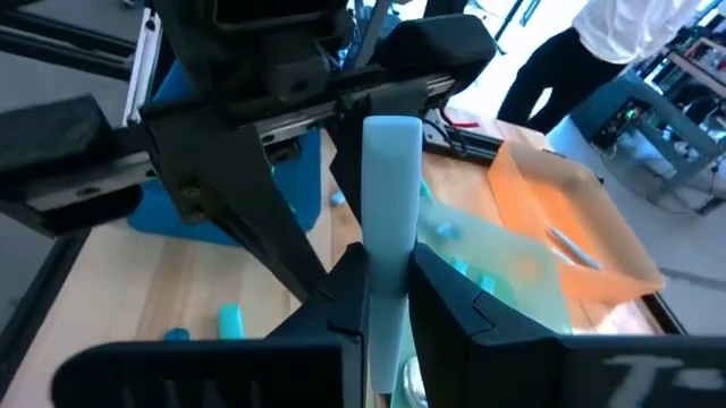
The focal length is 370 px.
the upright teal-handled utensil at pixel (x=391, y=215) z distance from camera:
91 millimetres
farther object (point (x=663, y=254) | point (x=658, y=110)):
Point (x=658, y=110)
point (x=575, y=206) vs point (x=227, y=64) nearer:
Point (x=227, y=64)
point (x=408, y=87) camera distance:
146 millimetres
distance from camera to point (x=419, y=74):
153 millimetres
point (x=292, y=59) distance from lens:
118 millimetres
